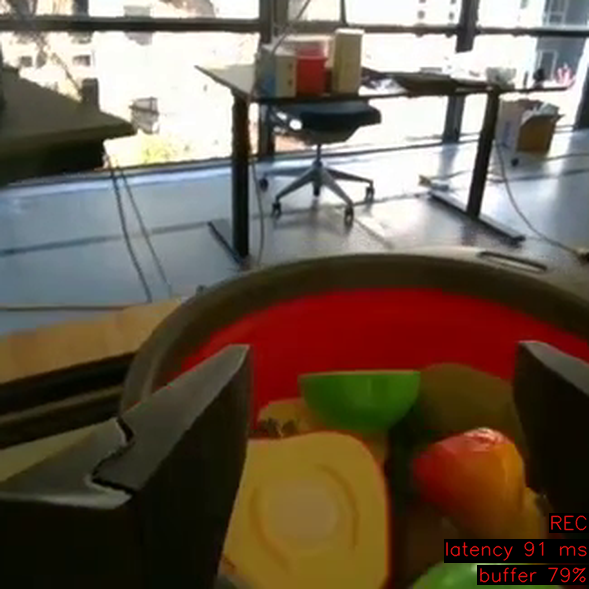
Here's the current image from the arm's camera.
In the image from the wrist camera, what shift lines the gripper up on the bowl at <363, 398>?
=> left 0 cm / down 7 cm
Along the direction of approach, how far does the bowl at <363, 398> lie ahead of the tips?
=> approx. 9 cm
